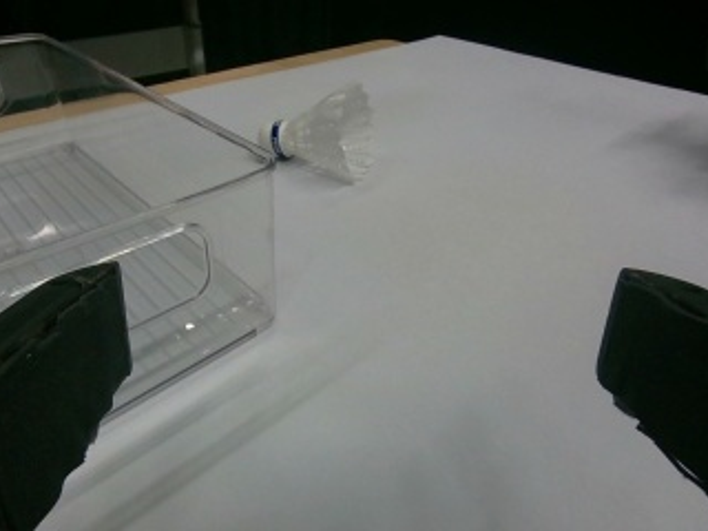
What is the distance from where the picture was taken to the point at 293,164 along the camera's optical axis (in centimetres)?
34.5

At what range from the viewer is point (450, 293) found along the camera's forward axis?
242 millimetres

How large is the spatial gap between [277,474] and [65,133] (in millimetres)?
314

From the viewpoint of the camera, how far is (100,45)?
1079 mm

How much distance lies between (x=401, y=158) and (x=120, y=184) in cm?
20.0

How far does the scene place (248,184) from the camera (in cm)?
16.0

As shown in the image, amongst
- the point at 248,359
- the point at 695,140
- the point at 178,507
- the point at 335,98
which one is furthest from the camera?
the point at 695,140

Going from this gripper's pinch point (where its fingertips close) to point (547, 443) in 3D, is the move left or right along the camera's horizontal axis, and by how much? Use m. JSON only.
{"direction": "right", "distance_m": 0.069}

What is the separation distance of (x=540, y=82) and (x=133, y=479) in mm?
554

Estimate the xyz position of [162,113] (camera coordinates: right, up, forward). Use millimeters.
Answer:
(-89, 71, 218)

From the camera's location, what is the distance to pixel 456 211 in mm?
308

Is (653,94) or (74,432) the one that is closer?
(74,432)

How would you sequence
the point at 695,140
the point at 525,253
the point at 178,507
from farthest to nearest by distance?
the point at 695,140 → the point at 525,253 → the point at 178,507

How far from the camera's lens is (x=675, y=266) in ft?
0.907

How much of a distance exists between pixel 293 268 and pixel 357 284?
34mm

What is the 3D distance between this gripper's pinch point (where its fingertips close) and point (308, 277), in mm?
132

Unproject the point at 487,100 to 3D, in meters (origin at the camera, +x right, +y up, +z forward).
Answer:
(0.132, 0.164, 0.486)

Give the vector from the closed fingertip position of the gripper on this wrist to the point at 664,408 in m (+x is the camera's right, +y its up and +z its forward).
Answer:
(0.047, -0.015, -0.036)

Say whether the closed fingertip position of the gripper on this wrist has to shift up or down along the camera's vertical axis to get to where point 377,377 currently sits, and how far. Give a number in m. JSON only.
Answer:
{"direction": "down", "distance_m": 0.038}

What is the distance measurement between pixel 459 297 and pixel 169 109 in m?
0.163

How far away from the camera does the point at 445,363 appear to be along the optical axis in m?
0.205

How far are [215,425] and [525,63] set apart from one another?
597 millimetres

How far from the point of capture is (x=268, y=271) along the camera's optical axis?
7.61 inches

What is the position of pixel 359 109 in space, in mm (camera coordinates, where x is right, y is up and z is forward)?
(3, 110, 339)

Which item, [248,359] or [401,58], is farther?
[401,58]

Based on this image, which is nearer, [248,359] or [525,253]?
[248,359]

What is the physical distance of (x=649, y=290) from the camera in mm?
80
